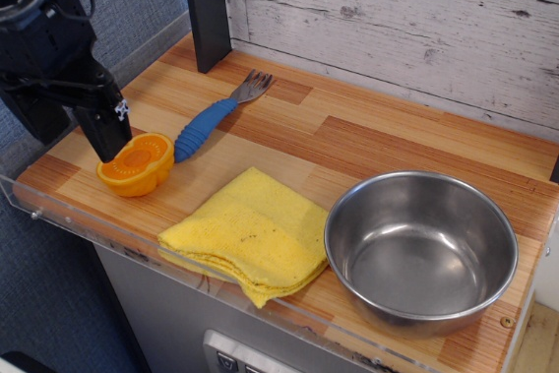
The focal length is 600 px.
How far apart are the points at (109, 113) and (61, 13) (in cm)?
6.2
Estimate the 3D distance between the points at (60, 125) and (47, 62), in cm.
8.0
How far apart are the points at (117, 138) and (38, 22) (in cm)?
8.5
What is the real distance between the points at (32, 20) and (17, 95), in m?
0.067
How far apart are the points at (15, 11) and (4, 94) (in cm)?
8.1
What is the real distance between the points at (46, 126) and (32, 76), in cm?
6.3
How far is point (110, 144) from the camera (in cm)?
37.8
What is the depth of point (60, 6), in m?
0.339
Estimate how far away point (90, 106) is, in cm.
34.3
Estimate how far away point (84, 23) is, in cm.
35.7
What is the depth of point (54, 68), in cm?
34.6
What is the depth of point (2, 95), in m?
0.374
